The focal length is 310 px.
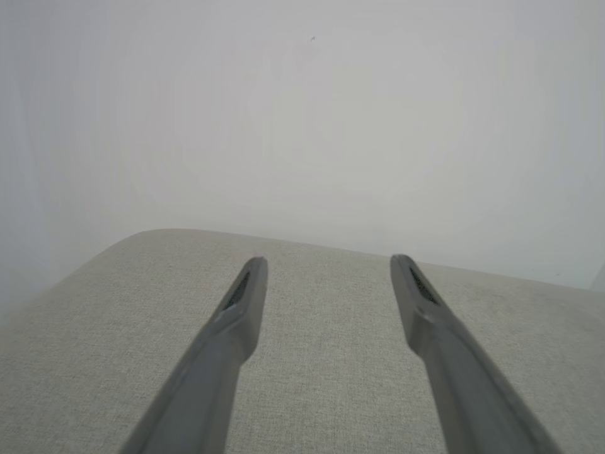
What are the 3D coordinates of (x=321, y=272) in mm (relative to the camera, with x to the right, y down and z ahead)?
(28, 66, 437)

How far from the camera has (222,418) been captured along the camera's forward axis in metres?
0.066

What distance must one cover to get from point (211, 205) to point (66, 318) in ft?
1.321

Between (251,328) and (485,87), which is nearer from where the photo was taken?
(251,328)

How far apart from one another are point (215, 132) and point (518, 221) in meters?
0.688

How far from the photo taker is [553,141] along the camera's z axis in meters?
0.588

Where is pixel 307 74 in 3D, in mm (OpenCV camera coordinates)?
(12, -281, 582)

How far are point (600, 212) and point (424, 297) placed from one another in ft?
2.806

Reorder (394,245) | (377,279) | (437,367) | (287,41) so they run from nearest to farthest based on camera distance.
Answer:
(437,367)
(377,279)
(287,41)
(394,245)

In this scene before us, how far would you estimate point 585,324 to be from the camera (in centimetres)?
37.7

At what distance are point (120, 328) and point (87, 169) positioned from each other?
1.686ft

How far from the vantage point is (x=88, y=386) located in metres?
0.250

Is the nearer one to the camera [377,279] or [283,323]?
[283,323]

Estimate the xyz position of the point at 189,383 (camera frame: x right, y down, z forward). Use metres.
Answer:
(-0.023, 0.032, 0.063)

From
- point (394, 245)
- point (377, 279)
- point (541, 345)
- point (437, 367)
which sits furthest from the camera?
point (394, 245)

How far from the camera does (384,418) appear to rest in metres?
0.239

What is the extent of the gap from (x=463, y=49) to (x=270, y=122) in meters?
0.382

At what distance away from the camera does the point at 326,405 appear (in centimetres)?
24.6

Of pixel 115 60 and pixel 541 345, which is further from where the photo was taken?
pixel 115 60

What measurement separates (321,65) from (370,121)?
13.6 centimetres

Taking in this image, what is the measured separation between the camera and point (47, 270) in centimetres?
80.1

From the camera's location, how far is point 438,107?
0.584 m

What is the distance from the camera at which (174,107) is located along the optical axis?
625mm
